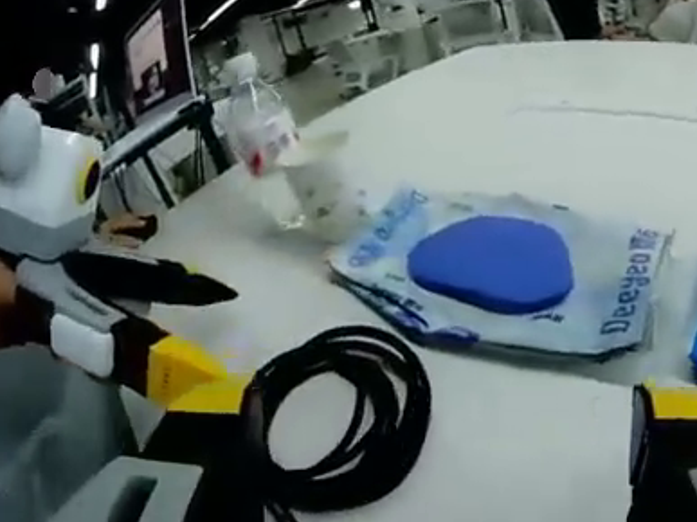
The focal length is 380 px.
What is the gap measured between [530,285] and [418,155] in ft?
0.895

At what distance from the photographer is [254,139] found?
32.8 centimetres

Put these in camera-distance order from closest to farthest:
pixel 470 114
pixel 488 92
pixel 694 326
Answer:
1. pixel 694 326
2. pixel 470 114
3. pixel 488 92

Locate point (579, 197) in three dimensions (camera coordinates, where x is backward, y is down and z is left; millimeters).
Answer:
(-257, -49, -180)

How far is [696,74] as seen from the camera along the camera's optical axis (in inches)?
14.60

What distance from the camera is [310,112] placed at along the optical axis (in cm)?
446.1

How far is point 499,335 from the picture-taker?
17.8 centimetres

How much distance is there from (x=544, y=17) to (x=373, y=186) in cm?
219.5

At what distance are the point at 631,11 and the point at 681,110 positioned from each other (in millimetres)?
2799

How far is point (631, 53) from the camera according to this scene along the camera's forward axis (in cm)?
55.3

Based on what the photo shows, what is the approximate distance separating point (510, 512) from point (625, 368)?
8.8cm

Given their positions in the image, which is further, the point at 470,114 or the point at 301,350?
the point at 470,114

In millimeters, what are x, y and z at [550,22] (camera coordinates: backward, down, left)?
(-1652, -1392, -1103)

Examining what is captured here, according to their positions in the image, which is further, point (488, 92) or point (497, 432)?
point (488, 92)

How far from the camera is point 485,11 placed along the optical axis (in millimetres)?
2332

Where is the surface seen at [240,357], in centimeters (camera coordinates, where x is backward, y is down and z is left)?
(-25.9, 6.8, 7.9)

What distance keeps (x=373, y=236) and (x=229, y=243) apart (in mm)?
201

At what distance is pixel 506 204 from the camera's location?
260 millimetres

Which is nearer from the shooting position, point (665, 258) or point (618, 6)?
point (665, 258)

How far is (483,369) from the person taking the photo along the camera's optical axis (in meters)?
0.180

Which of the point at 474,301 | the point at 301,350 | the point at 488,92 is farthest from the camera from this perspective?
the point at 488,92

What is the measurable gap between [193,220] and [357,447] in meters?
0.461

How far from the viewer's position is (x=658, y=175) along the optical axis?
0.235 m
